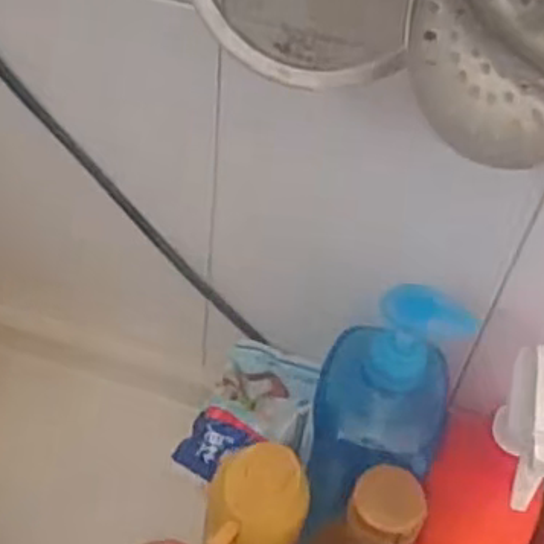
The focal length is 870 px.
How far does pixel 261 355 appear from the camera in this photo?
0.694m

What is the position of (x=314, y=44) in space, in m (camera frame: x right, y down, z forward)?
(0.020, -0.108, 0.420)

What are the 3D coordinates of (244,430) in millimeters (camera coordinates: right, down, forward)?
(-22, 126, 692)

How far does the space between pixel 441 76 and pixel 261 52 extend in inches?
3.24

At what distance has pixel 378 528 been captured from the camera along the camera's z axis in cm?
47.1

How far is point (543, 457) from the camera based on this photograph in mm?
479

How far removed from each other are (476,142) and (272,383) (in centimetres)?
34.2

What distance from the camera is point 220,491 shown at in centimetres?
54.1

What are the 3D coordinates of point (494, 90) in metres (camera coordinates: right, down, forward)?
(0.103, -0.084, 0.414)

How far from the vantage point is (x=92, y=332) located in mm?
801

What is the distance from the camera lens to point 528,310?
65.8cm

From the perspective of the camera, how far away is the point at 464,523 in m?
0.637

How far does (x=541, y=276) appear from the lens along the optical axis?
2.149ft

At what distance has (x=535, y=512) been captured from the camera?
61.3 centimetres
